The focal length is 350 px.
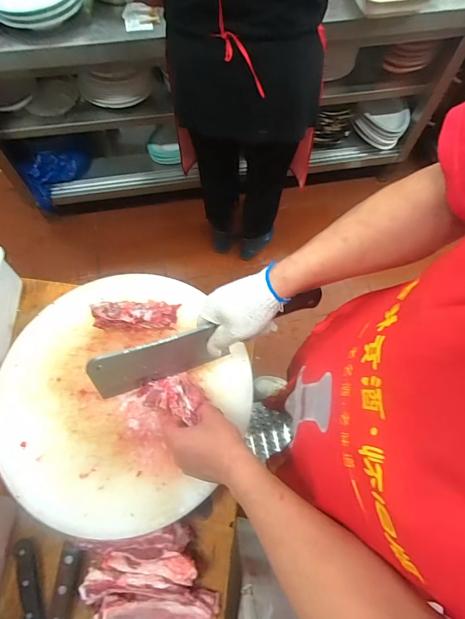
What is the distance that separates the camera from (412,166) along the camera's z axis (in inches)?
68.57

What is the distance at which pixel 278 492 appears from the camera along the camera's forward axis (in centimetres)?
38.5

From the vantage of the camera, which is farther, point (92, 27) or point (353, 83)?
point (353, 83)

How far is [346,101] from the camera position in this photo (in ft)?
4.581

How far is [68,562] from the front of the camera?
0.533 metres

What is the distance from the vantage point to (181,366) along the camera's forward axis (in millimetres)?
540

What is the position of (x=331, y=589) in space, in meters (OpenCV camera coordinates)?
(0.083, 0.236, 0.293)

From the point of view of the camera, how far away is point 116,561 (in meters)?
0.526

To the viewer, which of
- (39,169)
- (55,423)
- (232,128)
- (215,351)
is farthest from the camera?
(39,169)

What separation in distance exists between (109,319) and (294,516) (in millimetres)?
392

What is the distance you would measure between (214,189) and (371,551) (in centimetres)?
151.8

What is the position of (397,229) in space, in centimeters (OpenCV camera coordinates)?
(18.3, -8.9, 38.7)

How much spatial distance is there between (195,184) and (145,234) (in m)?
0.334

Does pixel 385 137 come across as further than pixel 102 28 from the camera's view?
Yes

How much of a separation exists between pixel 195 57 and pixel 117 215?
0.983m

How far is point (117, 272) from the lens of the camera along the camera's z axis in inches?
66.75

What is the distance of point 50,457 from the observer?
0.529 metres

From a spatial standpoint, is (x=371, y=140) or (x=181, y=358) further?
(x=371, y=140)

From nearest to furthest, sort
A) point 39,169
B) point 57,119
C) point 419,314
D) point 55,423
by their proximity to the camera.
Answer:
point 419,314 < point 55,423 < point 57,119 < point 39,169

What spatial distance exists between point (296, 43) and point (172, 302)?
0.666m

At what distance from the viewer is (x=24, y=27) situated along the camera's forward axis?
1050 mm

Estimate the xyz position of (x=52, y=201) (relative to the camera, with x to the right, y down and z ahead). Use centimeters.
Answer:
(-83.5, -50.2, 161.5)

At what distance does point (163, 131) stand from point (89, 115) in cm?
30.1
